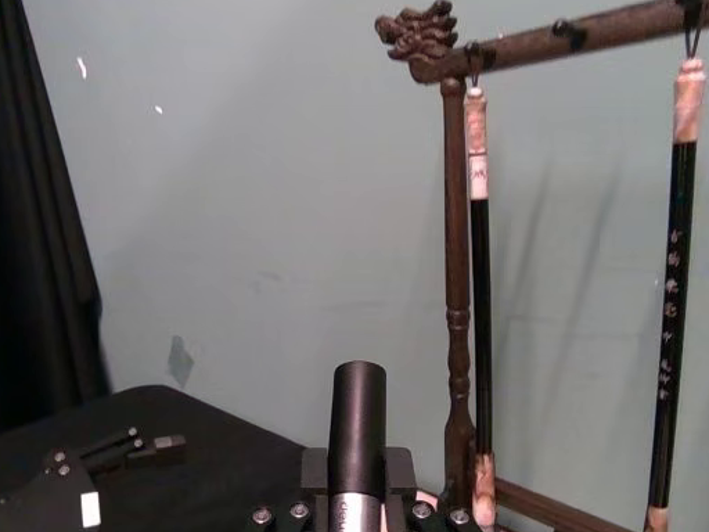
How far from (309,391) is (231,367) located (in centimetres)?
14.8

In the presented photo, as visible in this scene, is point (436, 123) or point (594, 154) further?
point (436, 123)

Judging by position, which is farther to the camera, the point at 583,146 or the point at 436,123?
the point at 436,123

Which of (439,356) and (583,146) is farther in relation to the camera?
(439,356)

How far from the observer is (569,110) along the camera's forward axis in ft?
1.194

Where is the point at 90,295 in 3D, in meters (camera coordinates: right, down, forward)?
(-0.427, 0.048, 0.861)

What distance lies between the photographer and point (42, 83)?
2.669ft

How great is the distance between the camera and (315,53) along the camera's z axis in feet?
1.619

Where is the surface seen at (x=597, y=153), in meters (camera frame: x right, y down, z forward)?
(0.156, -0.072, 0.357)

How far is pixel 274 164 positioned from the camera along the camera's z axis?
1.825ft

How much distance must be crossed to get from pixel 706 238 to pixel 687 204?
12.4 centimetres

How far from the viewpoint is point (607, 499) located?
38.7cm

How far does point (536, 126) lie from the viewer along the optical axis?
0.380 metres

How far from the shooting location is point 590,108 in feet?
1.164

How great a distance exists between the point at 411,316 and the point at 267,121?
0.243 m

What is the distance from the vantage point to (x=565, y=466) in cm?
40.6

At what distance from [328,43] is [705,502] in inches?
17.43

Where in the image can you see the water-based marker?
(359, 417)
